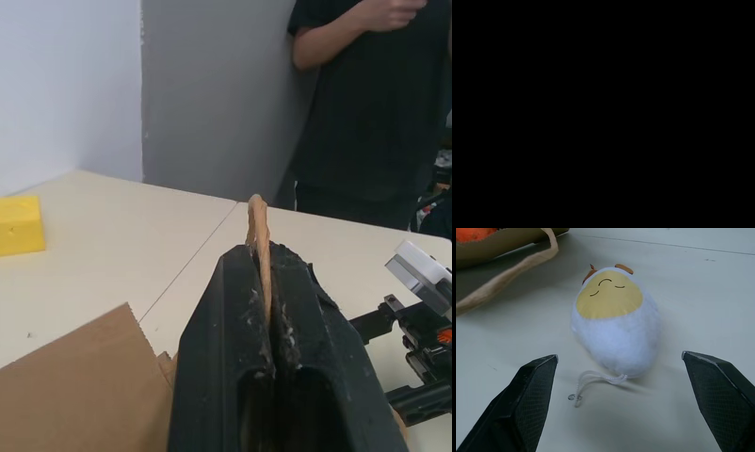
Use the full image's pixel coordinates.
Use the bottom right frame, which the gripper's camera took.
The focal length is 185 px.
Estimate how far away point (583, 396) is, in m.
0.125
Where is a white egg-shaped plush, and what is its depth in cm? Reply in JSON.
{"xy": [614, 321], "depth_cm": 11.5}
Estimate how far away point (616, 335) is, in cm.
11.2
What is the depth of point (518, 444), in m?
0.061
